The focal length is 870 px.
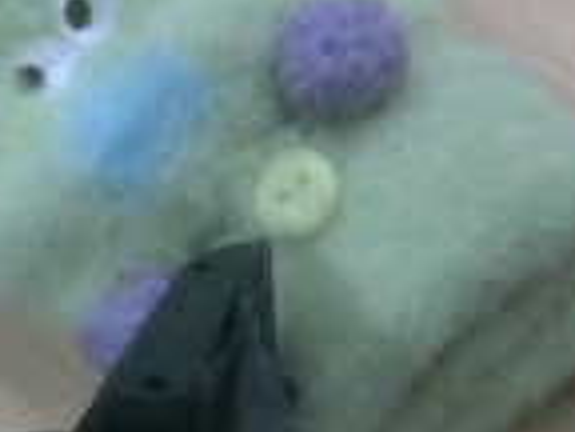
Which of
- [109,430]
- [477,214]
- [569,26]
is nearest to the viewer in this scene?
[109,430]

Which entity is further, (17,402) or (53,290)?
(17,402)

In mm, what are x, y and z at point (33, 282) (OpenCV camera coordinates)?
(-33, 9, 119)

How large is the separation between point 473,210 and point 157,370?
4.8 centimetres

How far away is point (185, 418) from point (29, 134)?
7.0 centimetres

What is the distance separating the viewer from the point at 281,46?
112 millimetres

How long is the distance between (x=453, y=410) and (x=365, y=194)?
30 mm

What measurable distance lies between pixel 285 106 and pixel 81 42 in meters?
0.031

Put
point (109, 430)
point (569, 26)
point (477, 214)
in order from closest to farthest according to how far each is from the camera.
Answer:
point (109, 430)
point (477, 214)
point (569, 26)

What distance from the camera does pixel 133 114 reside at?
11.6cm

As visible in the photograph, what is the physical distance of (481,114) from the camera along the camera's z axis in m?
0.108

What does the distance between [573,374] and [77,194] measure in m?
0.071

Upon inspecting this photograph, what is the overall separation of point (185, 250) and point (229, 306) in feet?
0.093

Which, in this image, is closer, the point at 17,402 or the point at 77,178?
the point at 77,178

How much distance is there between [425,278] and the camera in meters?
0.101

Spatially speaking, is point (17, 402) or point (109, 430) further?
point (17, 402)

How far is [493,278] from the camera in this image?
10.0 centimetres

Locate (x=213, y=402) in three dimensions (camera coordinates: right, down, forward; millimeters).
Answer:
(-6, 15, 69)

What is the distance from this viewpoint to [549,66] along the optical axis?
5.88 inches

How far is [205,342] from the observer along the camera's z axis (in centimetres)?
7.2

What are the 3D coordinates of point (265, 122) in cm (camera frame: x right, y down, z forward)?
(-0.2, -1.2, 11.5)

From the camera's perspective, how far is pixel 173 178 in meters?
0.117

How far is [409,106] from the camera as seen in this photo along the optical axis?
0.112 meters
